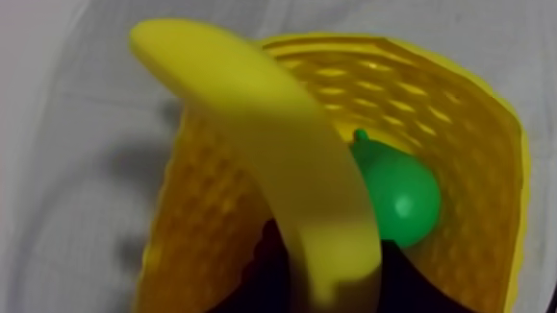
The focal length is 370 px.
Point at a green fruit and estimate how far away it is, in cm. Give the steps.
Pixel: (398, 179)
Edge pixels: (386, 145), (419, 240)
Apparent span = √((419 − 386)² + (240 − 145)²) = 101 px
Real span ≈ 7.3 cm
Distance from the camera = focal length × real span ÷ apparent span = 370 × 7.3 ÷ 101 = 26.7 cm
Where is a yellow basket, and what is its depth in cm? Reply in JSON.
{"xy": [392, 89], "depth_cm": 25.7}
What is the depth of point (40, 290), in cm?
28.7
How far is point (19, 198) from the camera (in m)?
0.314
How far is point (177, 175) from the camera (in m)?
0.203
